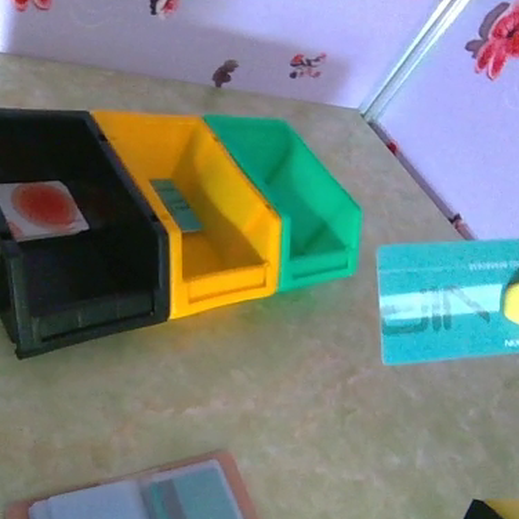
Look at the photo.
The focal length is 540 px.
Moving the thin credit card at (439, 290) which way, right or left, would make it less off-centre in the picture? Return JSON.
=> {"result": "left"}
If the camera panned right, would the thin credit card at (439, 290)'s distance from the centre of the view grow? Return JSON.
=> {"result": "no"}
